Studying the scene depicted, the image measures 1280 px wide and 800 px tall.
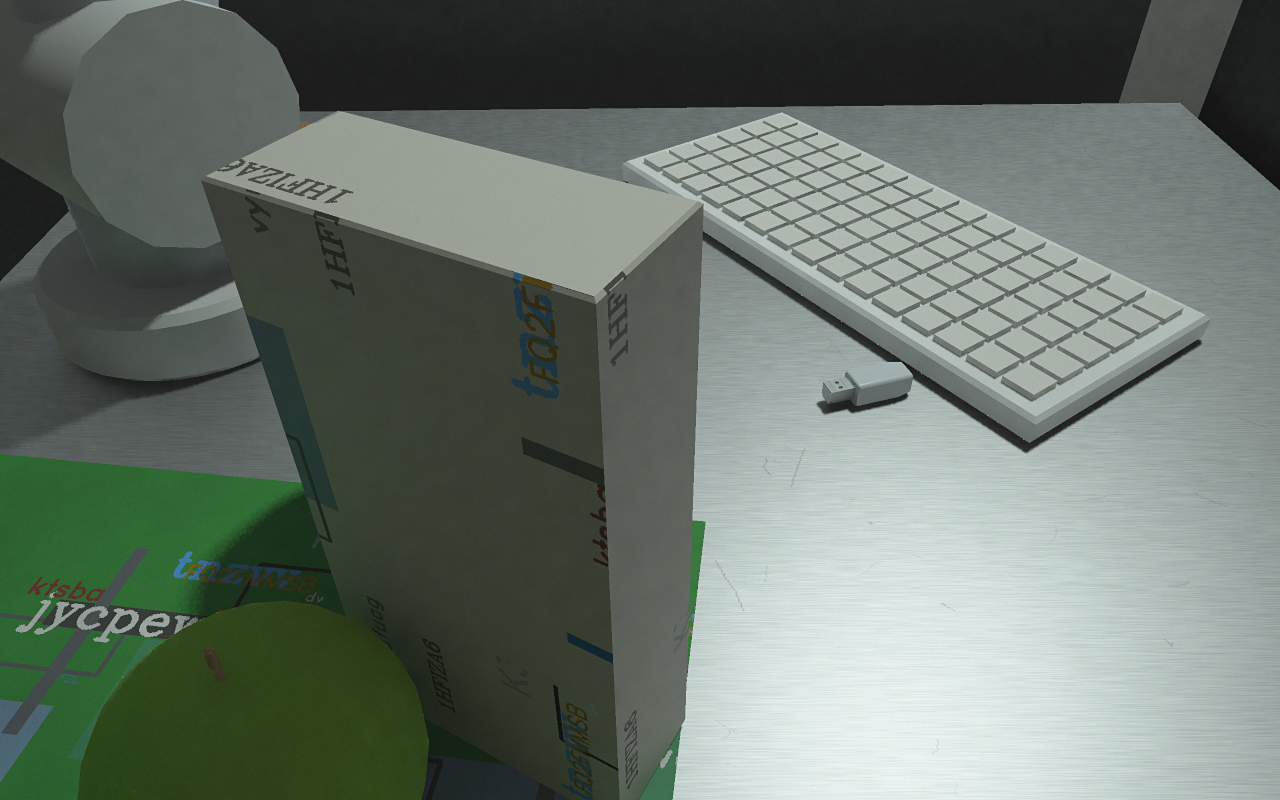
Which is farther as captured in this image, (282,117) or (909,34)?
(909,34)

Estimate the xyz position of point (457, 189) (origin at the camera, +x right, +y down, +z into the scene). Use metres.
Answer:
(-0.036, -0.041, 0.185)

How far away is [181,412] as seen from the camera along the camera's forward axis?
41.6 cm

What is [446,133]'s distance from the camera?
64.4cm

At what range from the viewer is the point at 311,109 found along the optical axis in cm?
78.6

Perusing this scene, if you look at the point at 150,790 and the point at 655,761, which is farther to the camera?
the point at 655,761

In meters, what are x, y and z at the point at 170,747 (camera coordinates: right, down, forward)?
(-0.104, 0.077, 0.209)

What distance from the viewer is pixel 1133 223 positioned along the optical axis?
53.8 cm

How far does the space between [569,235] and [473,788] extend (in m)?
0.184

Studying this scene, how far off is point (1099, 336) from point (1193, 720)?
0.611 ft

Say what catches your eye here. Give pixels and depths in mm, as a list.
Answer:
- plug (869, 384): 408 mm
- keyboard (925, 271): 473 mm

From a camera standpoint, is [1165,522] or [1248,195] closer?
[1165,522]

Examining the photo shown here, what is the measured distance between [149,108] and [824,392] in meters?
0.298

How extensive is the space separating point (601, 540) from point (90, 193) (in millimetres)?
289

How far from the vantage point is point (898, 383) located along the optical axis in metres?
0.412

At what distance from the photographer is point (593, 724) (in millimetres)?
240

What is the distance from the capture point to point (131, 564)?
34.7 centimetres

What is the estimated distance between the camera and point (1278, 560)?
34.4cm
